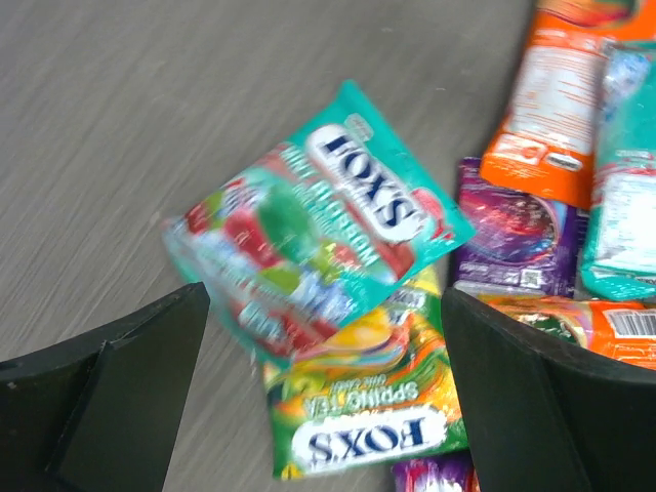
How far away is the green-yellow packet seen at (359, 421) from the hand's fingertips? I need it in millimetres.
140mm

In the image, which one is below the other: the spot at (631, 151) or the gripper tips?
The gripper tips

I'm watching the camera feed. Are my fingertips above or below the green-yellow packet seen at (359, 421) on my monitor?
Above

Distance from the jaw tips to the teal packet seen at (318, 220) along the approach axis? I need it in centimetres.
9cm

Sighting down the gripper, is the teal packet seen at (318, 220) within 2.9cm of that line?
Nope

